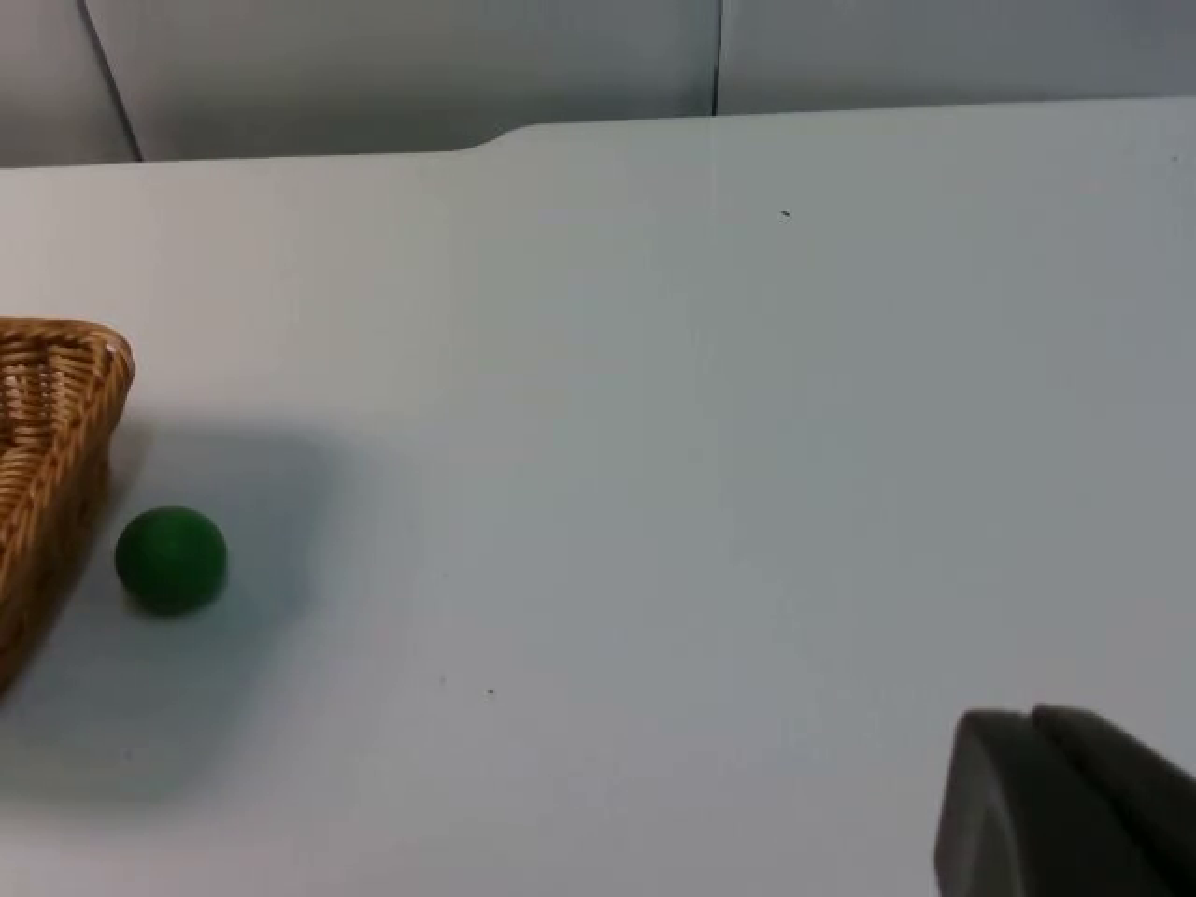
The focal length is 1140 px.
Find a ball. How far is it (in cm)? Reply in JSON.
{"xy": [170, 557], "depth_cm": 47.2}
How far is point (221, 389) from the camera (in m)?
0.59
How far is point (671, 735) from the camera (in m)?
0.44
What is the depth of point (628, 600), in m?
0.49
